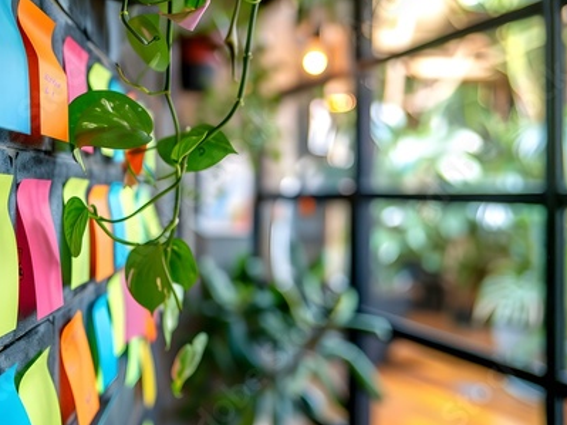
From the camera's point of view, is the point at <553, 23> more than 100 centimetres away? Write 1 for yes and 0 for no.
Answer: 0
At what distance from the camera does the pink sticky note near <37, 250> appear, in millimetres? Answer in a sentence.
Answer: In camera coordinates, the pink sticky note near <37, 250> has a depth of 344 millimetres.
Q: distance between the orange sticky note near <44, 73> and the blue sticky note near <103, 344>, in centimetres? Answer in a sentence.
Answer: The distance from the orange sticky note near <44, 73> to the blue sticky note near <103, 344> is 20.3 centimetres.
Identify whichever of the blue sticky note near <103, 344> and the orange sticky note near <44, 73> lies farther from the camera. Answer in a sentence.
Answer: Of the blue sticky note near <103, 344> and the orange sticky note near <44, 73>, the one farther from the camera is the blue sticky note.
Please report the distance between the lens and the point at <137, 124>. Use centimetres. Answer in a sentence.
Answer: From the viewpoint of this photo, the point at <137, 124> is 34.4 centimetres away.
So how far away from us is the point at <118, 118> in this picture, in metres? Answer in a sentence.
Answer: The point at <118, 118> appears at a camera distance of 0.342 metres.
